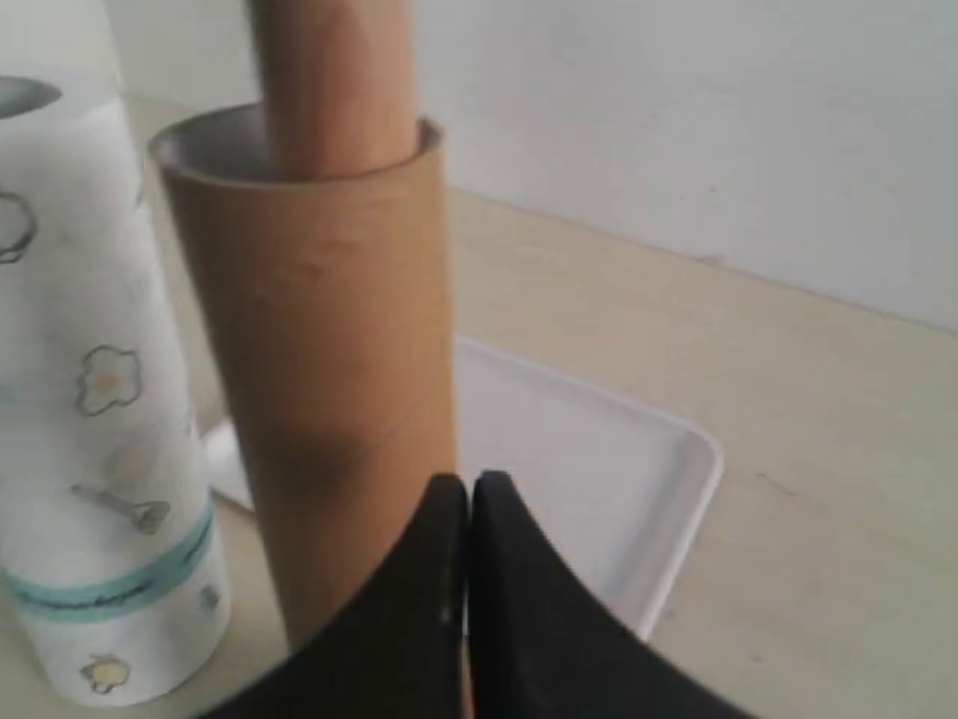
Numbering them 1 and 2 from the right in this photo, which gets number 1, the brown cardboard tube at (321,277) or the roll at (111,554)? The brown cardboard tube
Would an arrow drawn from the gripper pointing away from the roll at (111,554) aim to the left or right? Right
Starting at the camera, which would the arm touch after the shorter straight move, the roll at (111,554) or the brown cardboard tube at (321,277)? The brown cardboard tube
